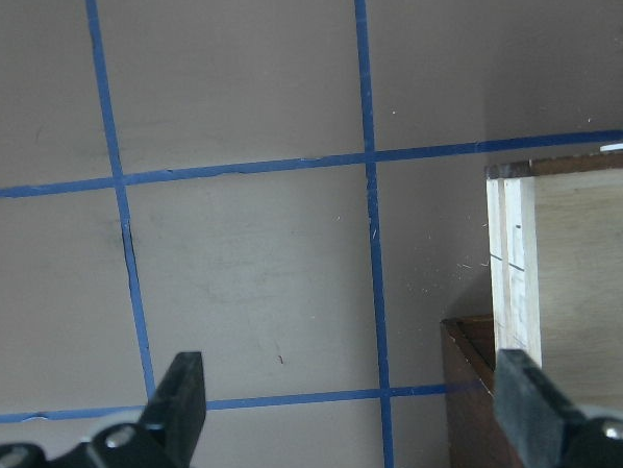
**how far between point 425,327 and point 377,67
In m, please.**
0.252

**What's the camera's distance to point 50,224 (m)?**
0.473

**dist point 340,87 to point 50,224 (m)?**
0.307

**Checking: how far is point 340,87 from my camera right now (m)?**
0.445

